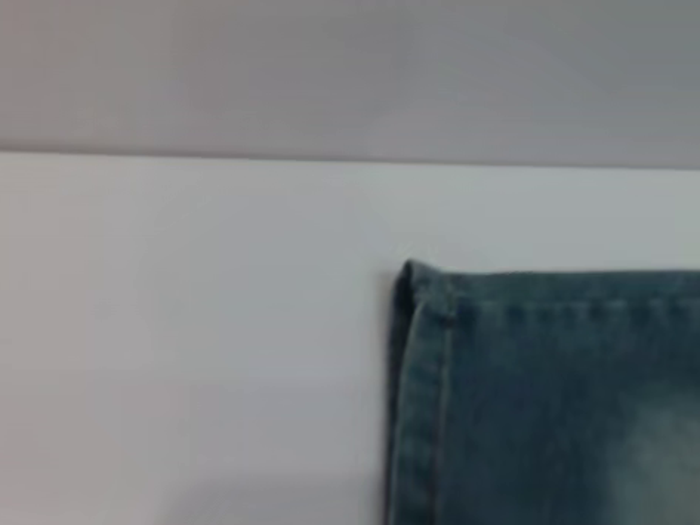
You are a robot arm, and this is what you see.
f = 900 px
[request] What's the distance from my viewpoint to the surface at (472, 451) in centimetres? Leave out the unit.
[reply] 33.5
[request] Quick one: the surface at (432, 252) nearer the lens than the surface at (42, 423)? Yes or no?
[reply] No.
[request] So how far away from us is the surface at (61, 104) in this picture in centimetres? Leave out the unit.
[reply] 37.9
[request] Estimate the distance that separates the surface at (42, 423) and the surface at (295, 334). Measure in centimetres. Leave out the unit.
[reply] 10.0
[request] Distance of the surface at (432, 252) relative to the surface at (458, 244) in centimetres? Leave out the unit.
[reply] 1.3
